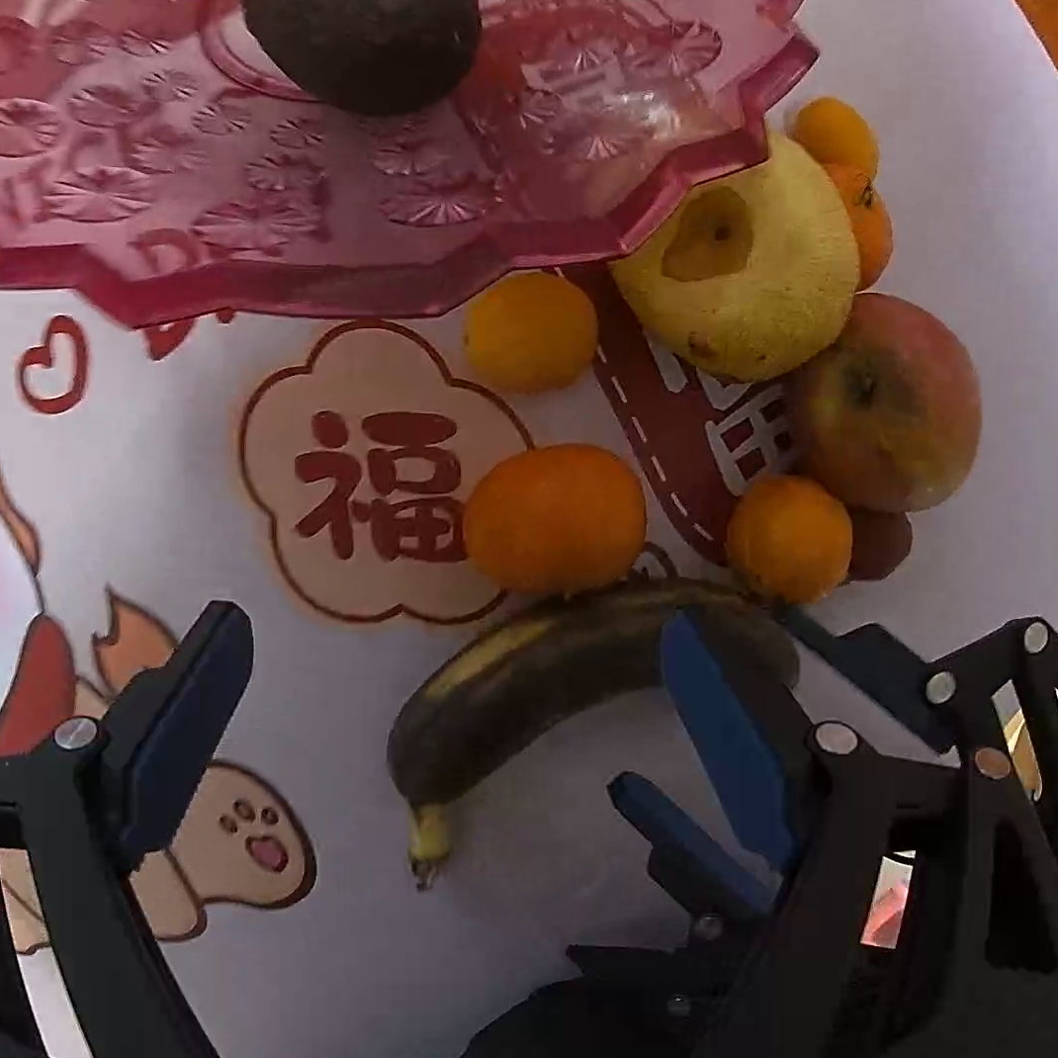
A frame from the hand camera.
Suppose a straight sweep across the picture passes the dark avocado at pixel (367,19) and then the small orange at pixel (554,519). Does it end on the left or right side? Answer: right
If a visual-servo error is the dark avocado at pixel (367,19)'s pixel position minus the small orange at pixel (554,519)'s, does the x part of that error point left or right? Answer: left
